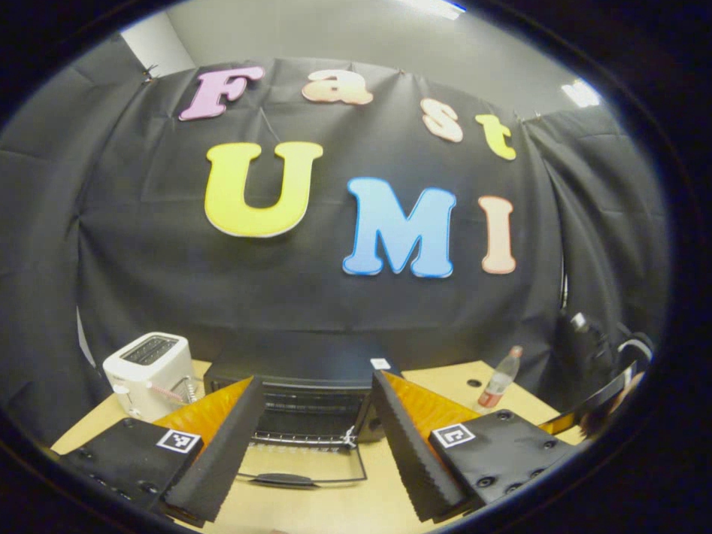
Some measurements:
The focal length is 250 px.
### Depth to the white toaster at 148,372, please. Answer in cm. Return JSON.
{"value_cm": 27.2}

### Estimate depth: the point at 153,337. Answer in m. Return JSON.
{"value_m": 0.400}

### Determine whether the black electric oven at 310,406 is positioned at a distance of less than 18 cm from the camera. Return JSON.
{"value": false}

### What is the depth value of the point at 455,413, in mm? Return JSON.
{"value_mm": 87}

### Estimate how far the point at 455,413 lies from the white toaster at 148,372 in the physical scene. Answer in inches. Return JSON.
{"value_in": 18.8}

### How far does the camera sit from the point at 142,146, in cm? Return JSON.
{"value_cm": 48.2}

